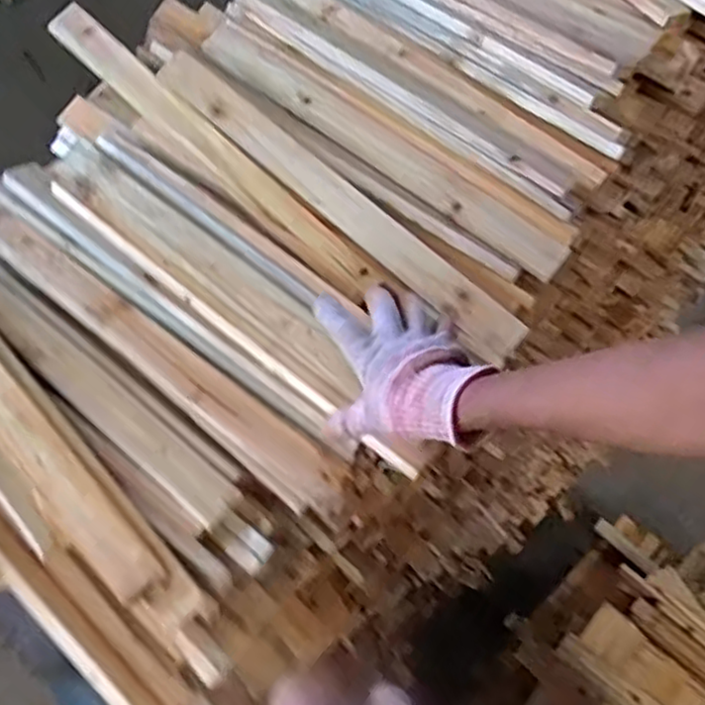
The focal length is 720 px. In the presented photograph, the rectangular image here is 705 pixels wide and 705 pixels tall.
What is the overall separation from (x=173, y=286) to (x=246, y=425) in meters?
0.169

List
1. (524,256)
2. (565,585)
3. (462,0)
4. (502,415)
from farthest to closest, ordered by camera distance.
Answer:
(565,585)
(462,0)
(524,256)
(502,415)

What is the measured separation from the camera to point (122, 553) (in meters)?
0.620

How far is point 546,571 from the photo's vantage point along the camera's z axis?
2.229 meters

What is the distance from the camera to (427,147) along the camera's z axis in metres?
0.793

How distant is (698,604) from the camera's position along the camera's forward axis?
1834 mm

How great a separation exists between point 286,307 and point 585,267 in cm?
53.0

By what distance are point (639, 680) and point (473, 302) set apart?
2.681 feet

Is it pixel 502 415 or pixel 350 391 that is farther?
pixel 350 391

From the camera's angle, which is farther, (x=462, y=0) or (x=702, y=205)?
(x=702, y=205)

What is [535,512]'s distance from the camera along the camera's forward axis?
5.909 ft

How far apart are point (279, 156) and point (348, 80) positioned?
0.135m

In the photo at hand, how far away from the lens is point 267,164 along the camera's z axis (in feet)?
2.567

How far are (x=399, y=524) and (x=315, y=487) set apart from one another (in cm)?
35.9

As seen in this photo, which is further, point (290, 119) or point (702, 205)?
point (702, 205)

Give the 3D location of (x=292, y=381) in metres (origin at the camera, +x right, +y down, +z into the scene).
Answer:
(-0.058, 0.028, 0.696)

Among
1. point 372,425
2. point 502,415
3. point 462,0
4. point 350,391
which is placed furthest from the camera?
point 462,0

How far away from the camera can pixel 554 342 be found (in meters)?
1.116

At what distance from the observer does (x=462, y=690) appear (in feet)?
5.856

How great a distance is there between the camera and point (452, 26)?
2.780 ft

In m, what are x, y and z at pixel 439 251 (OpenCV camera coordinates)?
(0.091, -0.107, 0.757)

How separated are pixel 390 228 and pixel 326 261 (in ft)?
0.250

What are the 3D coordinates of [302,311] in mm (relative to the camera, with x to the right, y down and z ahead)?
(-49, -40, 699)
